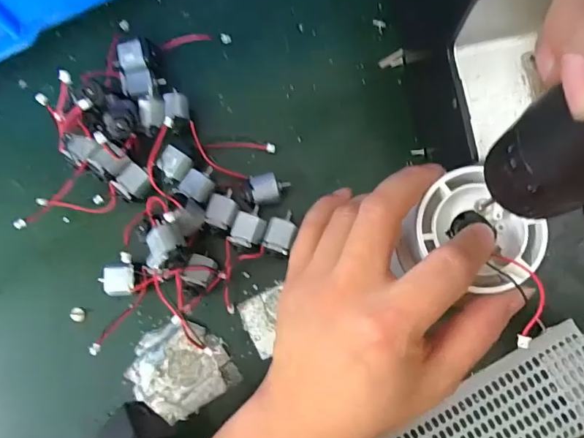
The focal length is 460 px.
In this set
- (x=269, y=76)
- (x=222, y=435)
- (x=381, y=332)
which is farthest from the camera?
(x=269, y=76)

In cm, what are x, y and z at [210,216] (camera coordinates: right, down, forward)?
(-4.8, -0.1, 27.1)

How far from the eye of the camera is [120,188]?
0.279 metres

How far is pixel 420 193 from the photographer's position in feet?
0.636

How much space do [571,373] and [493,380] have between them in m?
0.043

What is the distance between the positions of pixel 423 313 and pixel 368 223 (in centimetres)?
4.1

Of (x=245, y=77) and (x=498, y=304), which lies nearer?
(x=498, y=304)

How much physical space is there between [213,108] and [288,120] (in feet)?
0.162

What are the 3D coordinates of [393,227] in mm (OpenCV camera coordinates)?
(41, 4, 187)

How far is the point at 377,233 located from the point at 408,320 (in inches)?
1.45

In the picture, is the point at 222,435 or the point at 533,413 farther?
the point at 533,413

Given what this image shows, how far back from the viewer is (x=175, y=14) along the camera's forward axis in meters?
0.308

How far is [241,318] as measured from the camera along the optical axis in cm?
27.6

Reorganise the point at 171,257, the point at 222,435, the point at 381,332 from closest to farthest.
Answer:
1. the point at 381,332
2. the point at 222,435
3. the point at 171,257

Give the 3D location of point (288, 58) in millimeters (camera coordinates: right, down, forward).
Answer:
(-3, -107, 302)

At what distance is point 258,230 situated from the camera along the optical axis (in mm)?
271

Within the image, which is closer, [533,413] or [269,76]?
[533,413]

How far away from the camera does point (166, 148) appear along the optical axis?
0.913ft

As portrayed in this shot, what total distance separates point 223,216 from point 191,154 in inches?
1.69

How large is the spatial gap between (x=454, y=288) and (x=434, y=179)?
5.3cm

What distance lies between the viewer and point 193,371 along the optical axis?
0.273m

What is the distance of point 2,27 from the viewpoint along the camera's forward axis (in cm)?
27.3

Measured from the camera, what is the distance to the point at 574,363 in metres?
0.259
